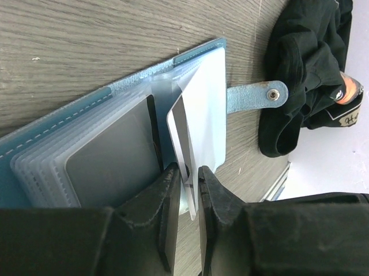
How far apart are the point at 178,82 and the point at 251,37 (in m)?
0.133

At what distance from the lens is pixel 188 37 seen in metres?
0.144

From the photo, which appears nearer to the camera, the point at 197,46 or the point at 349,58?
the point at 197,46

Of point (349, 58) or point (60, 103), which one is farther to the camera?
point (349, 58)

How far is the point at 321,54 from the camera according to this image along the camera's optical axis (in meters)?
0.261

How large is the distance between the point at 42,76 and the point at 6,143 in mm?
24

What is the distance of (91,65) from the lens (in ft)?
0.315

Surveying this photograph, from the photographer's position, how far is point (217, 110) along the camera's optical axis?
0.175m

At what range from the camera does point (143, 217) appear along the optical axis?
0.232 feet

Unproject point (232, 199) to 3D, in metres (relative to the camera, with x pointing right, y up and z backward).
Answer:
(0.017, -0.022, -0.089)

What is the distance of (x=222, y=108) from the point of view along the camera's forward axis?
18.2cm

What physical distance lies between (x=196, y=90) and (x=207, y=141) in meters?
0.043

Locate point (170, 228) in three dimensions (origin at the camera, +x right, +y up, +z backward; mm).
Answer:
(-5, -34, -93)

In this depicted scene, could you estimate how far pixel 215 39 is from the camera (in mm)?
166

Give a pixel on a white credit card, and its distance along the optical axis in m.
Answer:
(180, 135), 0.126 m

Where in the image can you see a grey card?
[114, 167]

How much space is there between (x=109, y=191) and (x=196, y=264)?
0.187 m

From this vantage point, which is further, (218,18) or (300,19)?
(300,19)

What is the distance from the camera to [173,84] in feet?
0.394
